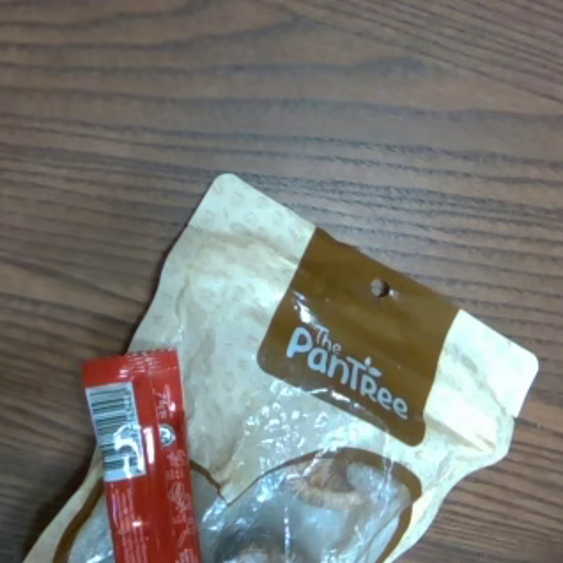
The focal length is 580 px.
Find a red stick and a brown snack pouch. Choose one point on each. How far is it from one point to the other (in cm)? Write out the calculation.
Red stick: pixel (146, 514), depth ≈ 19.6 cm
Brown snack pouch: pixel (351, 408), depth ≈ 20.6 cm
Gap across the image ≈ 7.9 cm
Depth gap = 20.6 − 19.6 = 1.0 cm
Total distance = √(gap across the image² + depth gap²) = √(7.9² + 1.0²) = 8.0 cm
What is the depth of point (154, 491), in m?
0.197
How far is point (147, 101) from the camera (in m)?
0.220
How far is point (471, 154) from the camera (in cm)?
23.9
